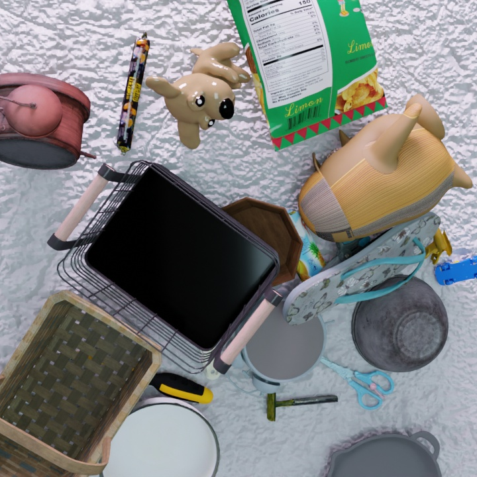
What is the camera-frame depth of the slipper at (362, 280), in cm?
81.0
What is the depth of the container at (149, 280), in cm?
71.5
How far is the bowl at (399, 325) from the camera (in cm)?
86.1
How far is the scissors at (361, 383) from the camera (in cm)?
88.6
